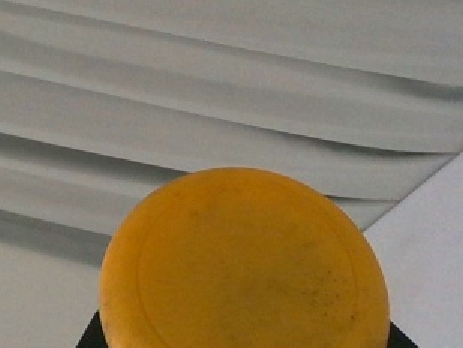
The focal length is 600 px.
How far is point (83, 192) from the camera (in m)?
0.746
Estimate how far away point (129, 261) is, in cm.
7.4
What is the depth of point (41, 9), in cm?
45.0
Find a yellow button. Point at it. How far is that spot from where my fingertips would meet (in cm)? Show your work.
Where the fingertips would meet: pixel (202, 280), depth: about 10.0 cm
Yellow button: pixel (246, 296), depth: about 7.1 cm
Ahead = object depth - fingertip depth = 7.1 - 10.0 = -2.9 cm
Right of the fingertips: about 0.3 cm
Down from the fingertips: about -0.5 cm
Distance = sqrt(ahead^2 + right^2 + down^2) = sqrt((-2.9)^2 + 0.3^2 + (-0.5)^2) = 3.0 cm
